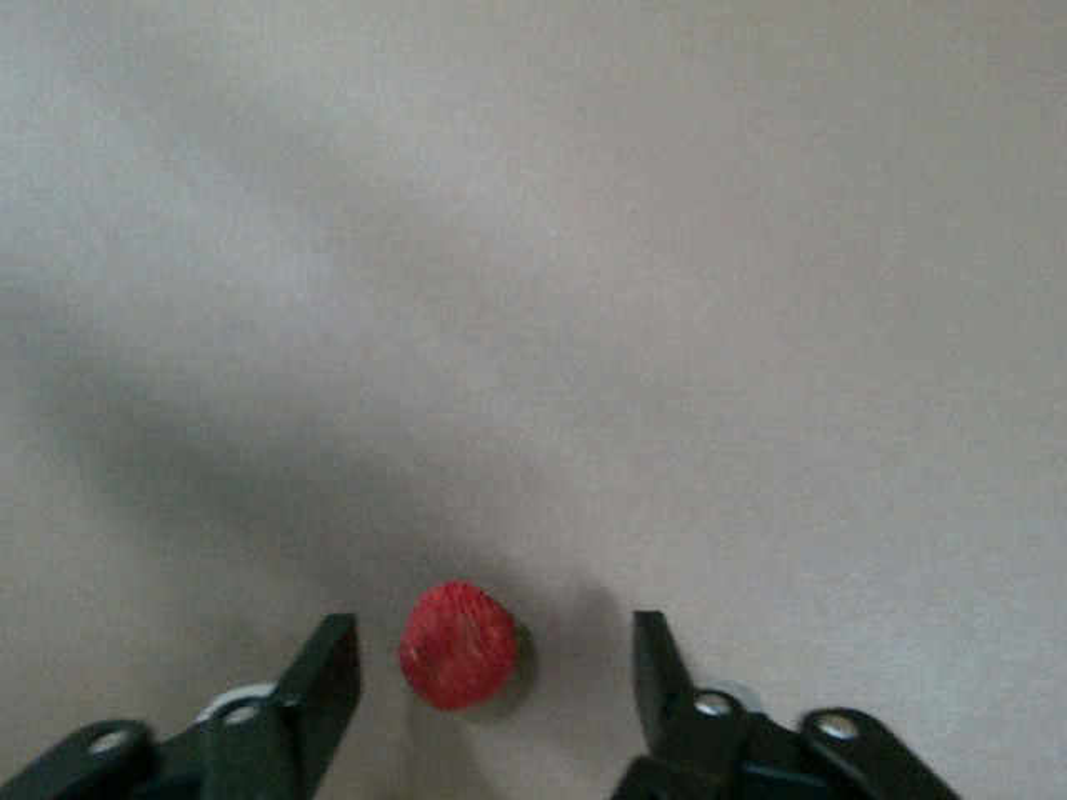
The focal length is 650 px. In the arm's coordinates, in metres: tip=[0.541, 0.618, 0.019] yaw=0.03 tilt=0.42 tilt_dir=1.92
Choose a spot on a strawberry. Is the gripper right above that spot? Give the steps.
Strawberry: at (459, 644)
Going straight down, the gripper lands at: (498, 636)
Error right in the picture: about -0.009 m
Error up in the picture: about -0.002 m
Picture right, in the arm's axes = (cos(yaw), sin(yaw)) = (cos(0.03), sin(0.03)) = (1.000, 0.030)
Picture up, in the arm's axes = (-sin(yaw), cos(yaw)) = (-0.030, 1.000)
Move = error right * picture right + error up * picture up = -0.009 * (1.000, 0.030) + (-0.002) * (-0.030, 1.000) = (-0.009, -0.002) m
Target = tip + move = (0.541, 0.618) + (-0.009, -0.002) = (0.532, 0.616) m
Length of the move = sqrt((-0.009)^2 + (-0.002)^2) = 0.009 m
Lined up (within 0.02 m)? 0.009 < 0.02, so yes
